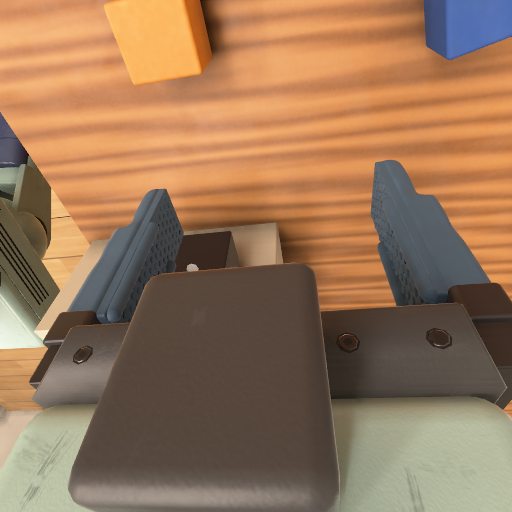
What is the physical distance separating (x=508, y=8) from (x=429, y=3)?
4.9 cm

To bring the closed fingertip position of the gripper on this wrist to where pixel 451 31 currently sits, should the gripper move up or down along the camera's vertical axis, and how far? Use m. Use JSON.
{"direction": "up", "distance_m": 0.120}

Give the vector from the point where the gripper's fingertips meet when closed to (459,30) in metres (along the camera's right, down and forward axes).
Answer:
(0.126, -0.120, 0.054)

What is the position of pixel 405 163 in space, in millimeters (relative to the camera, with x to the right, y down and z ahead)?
(150, -93, 324)

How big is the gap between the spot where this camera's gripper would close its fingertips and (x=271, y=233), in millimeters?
212

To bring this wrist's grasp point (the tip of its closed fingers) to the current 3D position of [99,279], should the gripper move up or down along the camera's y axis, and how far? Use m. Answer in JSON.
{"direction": "down", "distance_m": 0.035}

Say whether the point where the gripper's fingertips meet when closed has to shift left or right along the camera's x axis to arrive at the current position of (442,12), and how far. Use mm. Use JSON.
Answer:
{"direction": "right", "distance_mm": 115}

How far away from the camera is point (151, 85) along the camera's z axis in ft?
0.944

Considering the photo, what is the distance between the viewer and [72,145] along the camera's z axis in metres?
0.331

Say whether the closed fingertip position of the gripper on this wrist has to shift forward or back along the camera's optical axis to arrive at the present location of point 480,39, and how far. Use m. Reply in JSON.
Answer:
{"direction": "forward", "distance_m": 0.056}

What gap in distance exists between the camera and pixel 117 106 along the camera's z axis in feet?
0.990

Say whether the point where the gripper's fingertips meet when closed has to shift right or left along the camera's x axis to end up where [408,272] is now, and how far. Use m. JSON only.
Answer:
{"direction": "right", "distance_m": 0.044}

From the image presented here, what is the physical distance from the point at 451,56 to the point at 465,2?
29 millimetres

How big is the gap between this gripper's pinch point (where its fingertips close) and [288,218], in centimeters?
22.5

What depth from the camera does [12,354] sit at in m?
2.393

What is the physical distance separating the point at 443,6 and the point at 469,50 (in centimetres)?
3.4

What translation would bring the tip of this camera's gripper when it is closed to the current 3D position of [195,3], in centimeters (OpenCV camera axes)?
(-5.0, -15.3, 7.4)

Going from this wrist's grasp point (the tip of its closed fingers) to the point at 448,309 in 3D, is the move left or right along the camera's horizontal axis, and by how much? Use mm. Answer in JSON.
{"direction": "right", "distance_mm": 35}

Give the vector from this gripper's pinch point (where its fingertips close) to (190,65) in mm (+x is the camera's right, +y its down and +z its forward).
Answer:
(-53, -109, 75)

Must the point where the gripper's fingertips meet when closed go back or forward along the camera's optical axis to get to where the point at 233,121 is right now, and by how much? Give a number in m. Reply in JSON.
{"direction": "forward", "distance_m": 0.149}
